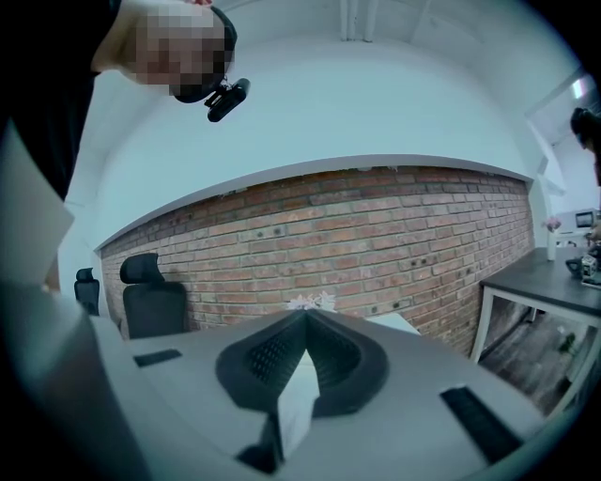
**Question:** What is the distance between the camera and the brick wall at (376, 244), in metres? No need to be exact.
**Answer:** 0.59 metres from the camera.

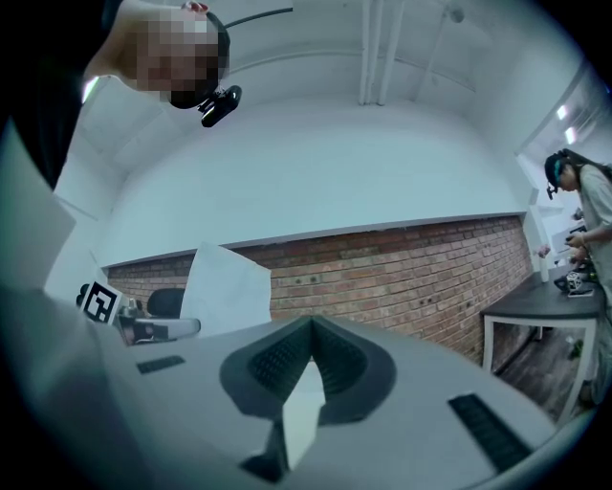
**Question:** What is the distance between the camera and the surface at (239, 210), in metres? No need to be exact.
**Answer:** 0.80 metres from the camera.

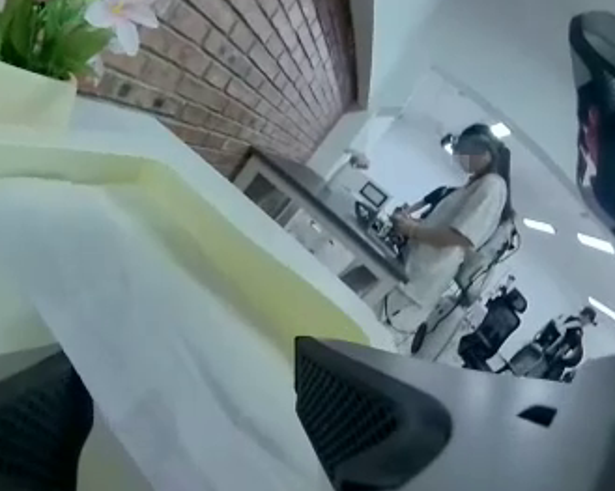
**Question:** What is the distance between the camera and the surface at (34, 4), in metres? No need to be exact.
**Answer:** 0.10 metres from the camera.

